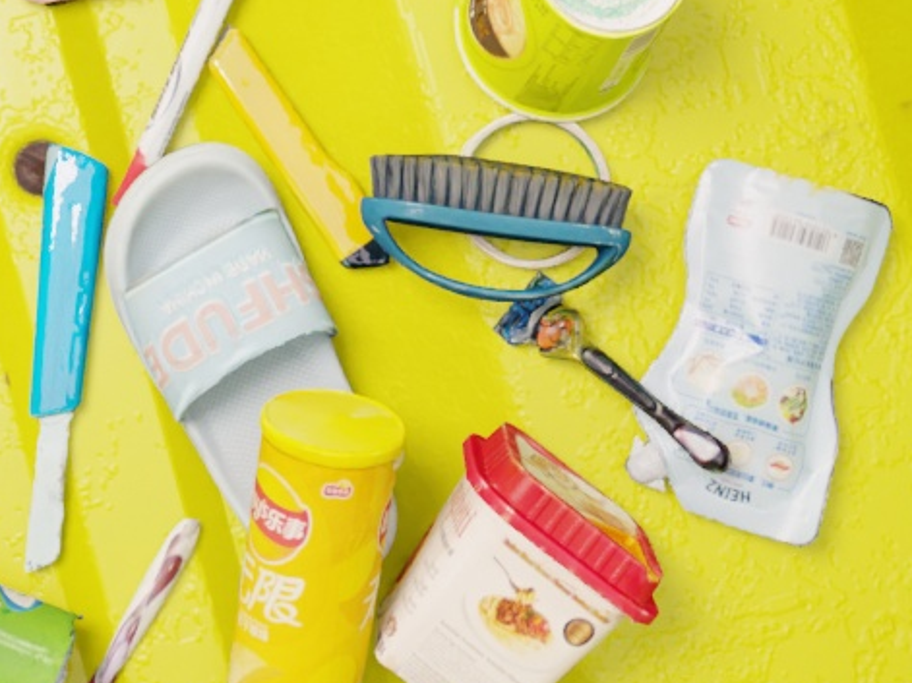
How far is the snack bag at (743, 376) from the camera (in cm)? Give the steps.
Edges: (797, 178), (714, 520)
Actual size across the view: about 19.0 cm
Size in the image = sqrt((797 - 714)^2 + (520 - 178)^2) = 352 px
Focal length: about 1780 px
Depth = focal length * actual size / size in the image = 1780 * 19.0 / 352 = 96.1 cm
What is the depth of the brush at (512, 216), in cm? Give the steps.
Edges: (361, 211), (627, 249)
Actual size across the view: about 14.0 cm
Size in the image = sqrt((627 - 361)^2 + (249 - 211)^2) = 269 px
Depth = focal length * actual size / size in the image = 1780 * 14.0 / 269 = 92.6 cm
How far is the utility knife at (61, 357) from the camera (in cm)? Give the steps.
Edges: (80, 150), (37, 570)
Actual size across the view: about 22.4 cm
Size in the image = sqrt((80 - 37)^2 + (570 - 150)^2) = 422 px
Depth = focal length * actual size / size in the image = 1780 * 22.4 / 422 = 94.5 cm
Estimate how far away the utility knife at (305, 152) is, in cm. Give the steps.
Edges: (220, 41), (378, 265)
Actual size across the view: about 14.8 cm
Size in the image = sqrt((378 - 220)^2 + (265 - 41)^2) = 274 px
Depth = focal length * actual size / size in the image = 1780 * 14.8 / 274 = 96.1 cm
